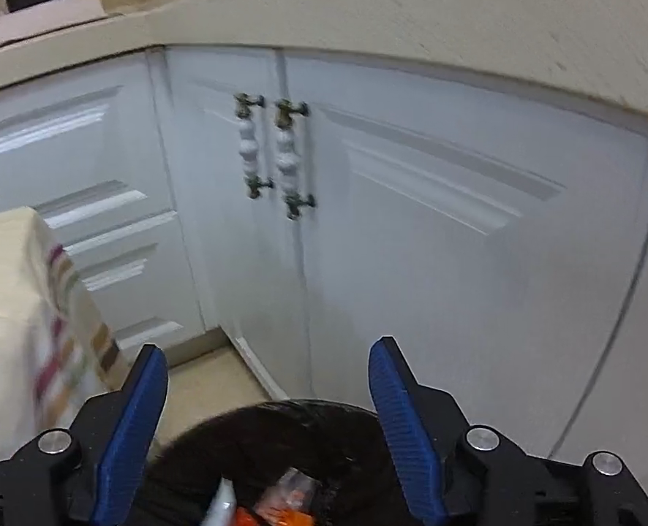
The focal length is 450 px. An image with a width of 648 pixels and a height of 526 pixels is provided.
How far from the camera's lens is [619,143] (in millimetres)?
171

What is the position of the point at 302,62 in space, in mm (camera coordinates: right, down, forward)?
(-15, -172, 359)

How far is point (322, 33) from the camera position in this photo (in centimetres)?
28.0

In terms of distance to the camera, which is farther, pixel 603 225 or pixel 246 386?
pixel 246 386

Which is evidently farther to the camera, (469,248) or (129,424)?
(469,248)

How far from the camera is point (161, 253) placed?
32.97 inches

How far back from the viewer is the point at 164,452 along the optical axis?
0.346 m

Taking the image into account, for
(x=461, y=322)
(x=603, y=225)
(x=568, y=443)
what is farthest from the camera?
(x=461, y=322)

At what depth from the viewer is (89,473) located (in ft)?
0.220

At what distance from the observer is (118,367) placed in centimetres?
54.1

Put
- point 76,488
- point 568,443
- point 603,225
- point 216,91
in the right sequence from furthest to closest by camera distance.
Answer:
point 216,91
point 568,443
point 603,225
point 76,488

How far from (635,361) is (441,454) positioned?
0.190 m

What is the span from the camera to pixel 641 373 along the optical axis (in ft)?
0.638

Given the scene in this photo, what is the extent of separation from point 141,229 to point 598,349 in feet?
2.516

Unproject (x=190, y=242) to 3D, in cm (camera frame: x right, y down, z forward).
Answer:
(-26.3, -4.1, 86.2)

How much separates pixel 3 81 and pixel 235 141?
39.4 centimetres

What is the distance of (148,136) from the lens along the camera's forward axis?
720 mm

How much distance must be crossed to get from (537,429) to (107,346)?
49.6 centimetres

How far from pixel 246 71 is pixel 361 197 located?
200 mm

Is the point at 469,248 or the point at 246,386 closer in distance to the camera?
the point at 469,248

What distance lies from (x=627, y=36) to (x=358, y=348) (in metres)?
0.387

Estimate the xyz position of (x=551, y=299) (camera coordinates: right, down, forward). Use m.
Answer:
(0.135, 0.023, 0.240)

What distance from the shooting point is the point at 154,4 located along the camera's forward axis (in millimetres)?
909
